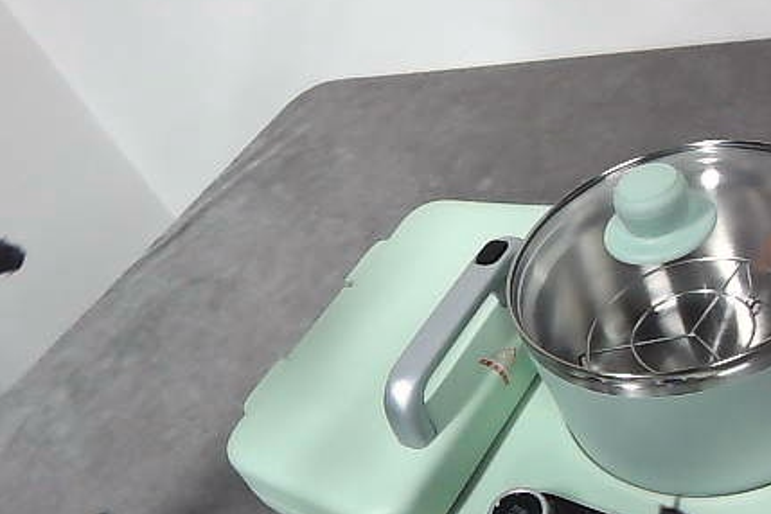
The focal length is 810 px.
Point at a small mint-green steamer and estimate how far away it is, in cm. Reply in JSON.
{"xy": [692, 301], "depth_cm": 36.0}
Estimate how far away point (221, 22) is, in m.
1.120
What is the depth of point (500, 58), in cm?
90.0
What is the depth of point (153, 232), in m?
1.669
